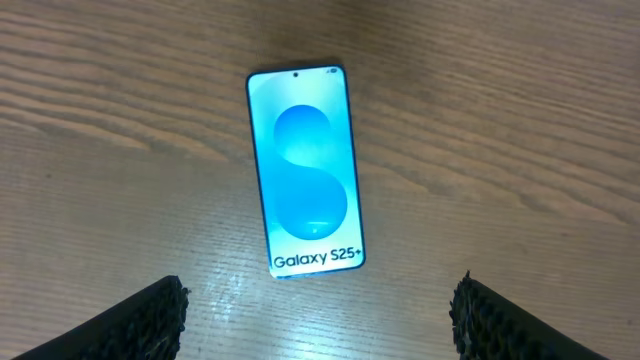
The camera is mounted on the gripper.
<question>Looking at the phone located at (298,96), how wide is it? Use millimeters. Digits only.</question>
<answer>73</answer>
